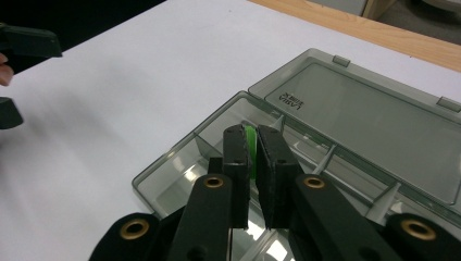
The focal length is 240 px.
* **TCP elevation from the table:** 105 millimetres
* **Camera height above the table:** 200 millimetres
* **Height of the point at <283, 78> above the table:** 20 millimetres
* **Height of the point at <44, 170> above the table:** 0 millimetres
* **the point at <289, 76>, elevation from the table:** 17 millimetres
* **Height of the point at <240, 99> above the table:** 37 millimetres
